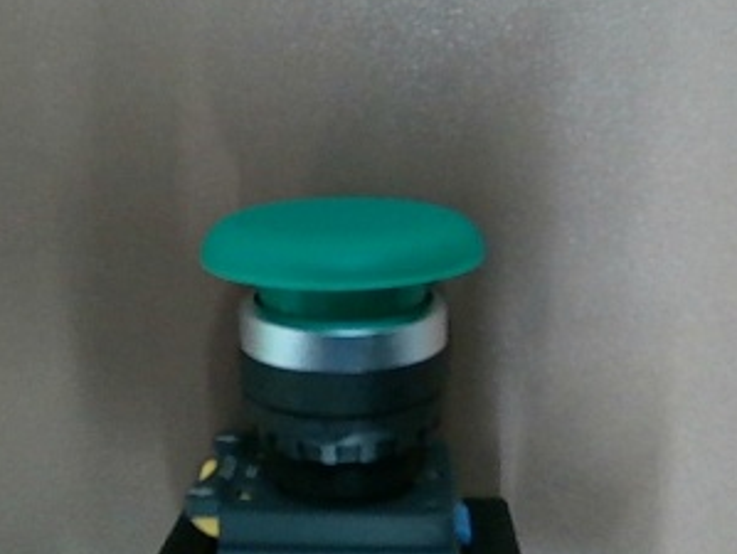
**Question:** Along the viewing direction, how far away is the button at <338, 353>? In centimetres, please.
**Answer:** 12.4 centimetres

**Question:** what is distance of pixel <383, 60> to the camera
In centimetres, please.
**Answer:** 14.5 centimetres

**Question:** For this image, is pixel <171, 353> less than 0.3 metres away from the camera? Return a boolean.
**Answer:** true

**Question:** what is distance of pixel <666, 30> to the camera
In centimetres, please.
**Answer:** 14.5 centimetres

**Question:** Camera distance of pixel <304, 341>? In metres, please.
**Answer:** 0.124 metres

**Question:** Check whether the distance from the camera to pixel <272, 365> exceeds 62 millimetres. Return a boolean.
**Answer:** true

